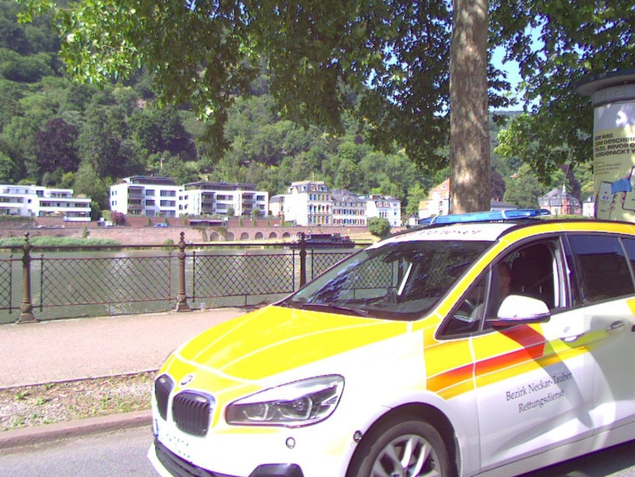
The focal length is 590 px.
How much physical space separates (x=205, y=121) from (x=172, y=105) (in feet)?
2.22

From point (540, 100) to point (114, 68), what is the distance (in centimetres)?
1843

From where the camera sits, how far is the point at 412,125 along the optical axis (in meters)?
18.2

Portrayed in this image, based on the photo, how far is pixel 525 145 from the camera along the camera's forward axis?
77.0ft

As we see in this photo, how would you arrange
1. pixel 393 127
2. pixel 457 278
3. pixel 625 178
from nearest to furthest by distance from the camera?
pixel 457 278
pixel 625 178
pixel 393 127

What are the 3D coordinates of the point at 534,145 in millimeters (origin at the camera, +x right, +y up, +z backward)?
(8256, 3429, -23387)

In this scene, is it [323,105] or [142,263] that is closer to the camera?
[142,263]

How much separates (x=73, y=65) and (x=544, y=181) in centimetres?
2059

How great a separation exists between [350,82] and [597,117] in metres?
6.02

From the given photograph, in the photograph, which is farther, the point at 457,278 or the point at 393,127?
the point at 393,127

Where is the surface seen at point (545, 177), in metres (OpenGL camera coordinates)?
(8.90, 2.35, -24.02)

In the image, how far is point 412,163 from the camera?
17.2 metres

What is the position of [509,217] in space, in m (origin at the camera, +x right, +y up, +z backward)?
(1.52, 0.16, -4.86)

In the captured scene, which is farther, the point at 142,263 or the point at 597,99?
the point at 597,99

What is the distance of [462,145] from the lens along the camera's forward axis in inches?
356

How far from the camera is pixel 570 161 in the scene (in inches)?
791

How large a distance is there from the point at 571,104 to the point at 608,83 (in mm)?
8012

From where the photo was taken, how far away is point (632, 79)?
1124 centimetres

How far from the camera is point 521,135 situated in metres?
22.3

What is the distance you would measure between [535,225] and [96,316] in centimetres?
672

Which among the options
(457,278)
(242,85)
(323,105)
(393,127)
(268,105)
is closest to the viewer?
(457,278)

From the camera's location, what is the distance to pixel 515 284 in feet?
12.0

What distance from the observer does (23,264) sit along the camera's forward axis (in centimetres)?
849
